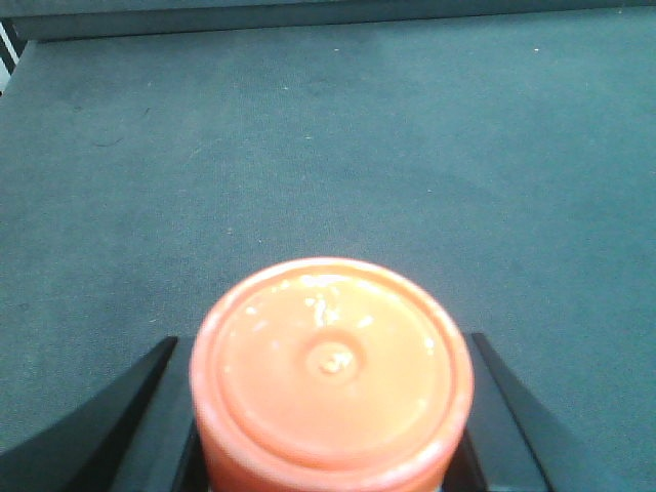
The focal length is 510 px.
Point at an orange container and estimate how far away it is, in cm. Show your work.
Position in the image: (331, 376)
Edge pixels: (190, 375), (472, 375)
Apparent size = 472 - 190 = 282 px
Real size ~ 4.7 cm
Distance = focal length * real size / apparent size = 510 * 4.7 / 282 = 8.5 cm
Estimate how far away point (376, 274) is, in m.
0.102
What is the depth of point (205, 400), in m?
0.082
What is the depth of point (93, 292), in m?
0.513
